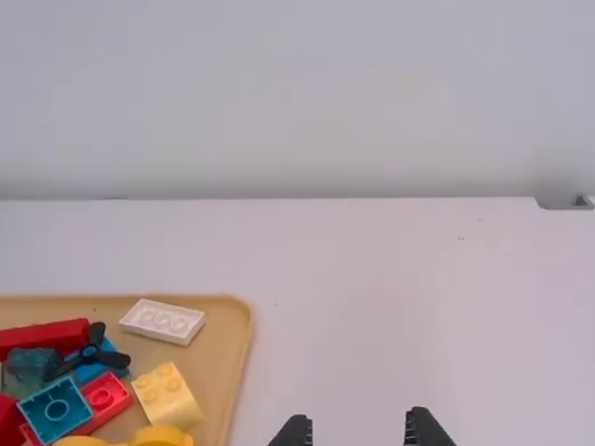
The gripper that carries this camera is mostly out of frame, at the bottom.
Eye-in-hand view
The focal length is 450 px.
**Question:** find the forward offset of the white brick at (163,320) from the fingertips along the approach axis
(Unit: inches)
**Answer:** roughly 10 inches

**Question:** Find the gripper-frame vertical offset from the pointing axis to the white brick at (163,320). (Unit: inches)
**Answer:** down 5 inches

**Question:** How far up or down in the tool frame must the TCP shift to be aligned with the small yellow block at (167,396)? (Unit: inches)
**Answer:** down 6 inches

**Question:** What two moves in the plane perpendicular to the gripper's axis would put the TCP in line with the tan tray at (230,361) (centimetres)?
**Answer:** left 10 centimetres / down 15 centimetres

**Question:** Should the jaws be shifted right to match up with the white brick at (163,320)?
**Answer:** no

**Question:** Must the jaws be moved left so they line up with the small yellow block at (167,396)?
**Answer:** yes

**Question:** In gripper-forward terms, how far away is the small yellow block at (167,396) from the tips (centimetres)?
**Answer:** roughly 17 centimetres

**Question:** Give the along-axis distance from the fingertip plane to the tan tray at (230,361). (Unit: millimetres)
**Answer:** roughly 223 millimetres

